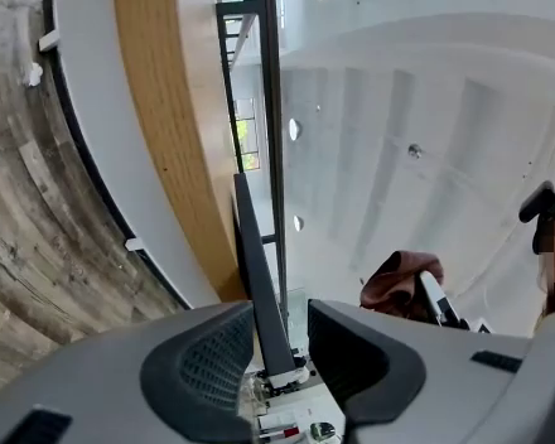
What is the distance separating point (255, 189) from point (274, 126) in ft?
25.745

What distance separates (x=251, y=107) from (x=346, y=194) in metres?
4.755

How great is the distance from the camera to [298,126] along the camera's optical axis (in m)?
4.069

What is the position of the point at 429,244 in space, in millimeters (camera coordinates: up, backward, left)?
(-425, -2756, -2606)

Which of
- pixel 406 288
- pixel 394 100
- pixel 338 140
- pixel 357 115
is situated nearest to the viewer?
pixel 406 288

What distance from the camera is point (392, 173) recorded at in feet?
10.916

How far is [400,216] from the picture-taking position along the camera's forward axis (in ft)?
11.041

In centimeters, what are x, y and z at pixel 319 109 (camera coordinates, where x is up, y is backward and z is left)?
(350.4, -524.2, -130.8)

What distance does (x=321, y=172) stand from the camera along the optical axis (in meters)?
6.109

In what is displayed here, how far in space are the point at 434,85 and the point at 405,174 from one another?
1.607 m

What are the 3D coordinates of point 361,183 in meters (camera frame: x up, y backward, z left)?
(0.940, -4.417, -2.085)

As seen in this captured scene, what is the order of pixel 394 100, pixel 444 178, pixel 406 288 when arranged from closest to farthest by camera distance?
pixel 406 288, pixel 444 178, pixel 394 100

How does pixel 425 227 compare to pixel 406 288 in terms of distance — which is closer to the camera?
pixel 406 288

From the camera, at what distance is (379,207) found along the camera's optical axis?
3.969 m

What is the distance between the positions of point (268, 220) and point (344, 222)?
3339mm

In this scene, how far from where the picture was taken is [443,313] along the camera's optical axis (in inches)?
8.35

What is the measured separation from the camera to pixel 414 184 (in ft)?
9.385

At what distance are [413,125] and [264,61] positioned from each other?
315.2 centimetres

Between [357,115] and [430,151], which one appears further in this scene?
[357,115]

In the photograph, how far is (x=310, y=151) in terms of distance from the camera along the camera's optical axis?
634.5cm

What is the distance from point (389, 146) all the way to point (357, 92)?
1.603 m

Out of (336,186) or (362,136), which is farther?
(336,186)

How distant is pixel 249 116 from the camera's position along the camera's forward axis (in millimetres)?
6594
